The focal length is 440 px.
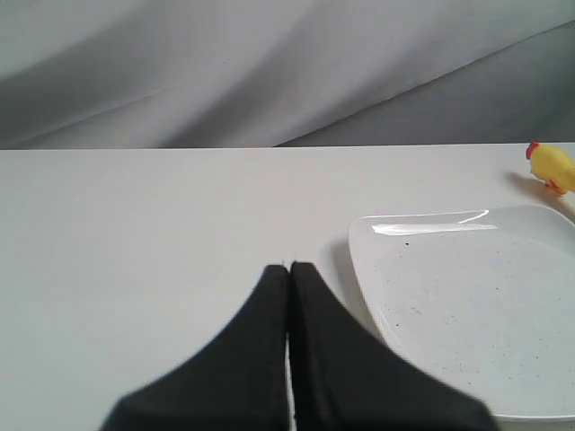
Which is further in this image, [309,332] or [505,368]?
[505,368]

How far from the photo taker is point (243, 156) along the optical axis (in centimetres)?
62.0

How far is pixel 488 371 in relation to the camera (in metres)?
0.311

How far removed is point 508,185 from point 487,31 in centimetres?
34.1

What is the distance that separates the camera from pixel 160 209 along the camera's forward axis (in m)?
0.503

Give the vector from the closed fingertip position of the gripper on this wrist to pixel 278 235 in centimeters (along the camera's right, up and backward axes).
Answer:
(-0.8, -1.0, -33.5)

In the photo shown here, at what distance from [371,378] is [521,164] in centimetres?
59.9

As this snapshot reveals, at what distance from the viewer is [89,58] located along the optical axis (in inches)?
29.28

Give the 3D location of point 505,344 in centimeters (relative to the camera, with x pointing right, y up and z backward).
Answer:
(16.3, -11.0, -33.1)

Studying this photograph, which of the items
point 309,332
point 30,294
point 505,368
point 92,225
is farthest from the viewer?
point 92,225

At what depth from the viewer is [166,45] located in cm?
73.5

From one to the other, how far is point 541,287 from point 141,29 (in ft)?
2.170

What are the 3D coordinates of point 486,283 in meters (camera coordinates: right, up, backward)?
(0.175, -0.076, -0.388)

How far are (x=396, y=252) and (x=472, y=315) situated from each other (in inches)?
3.55

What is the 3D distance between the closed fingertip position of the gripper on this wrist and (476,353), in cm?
26.0

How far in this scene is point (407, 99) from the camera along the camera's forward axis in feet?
2.647

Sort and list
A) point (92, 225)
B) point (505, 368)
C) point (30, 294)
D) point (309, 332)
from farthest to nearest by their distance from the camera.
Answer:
point (92, 225)
point (30, 294)
point (505, 368)
point (309, 332)

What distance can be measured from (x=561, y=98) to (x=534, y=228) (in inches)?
18.68

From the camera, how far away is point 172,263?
419 mm

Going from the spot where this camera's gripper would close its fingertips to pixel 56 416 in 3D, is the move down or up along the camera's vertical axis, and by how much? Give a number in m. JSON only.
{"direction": "down", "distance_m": 0.110}

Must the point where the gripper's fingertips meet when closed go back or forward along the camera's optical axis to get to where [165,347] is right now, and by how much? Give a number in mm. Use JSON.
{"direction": "forward", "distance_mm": 215}

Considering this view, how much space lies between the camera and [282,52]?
0.749 m

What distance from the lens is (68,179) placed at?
0.568 m

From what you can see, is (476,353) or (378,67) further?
(378,67)

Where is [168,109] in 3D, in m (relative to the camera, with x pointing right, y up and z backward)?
(-0.210, 0.155, -0.798)

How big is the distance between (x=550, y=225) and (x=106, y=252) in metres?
0.444

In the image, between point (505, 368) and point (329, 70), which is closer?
point (505, 368)
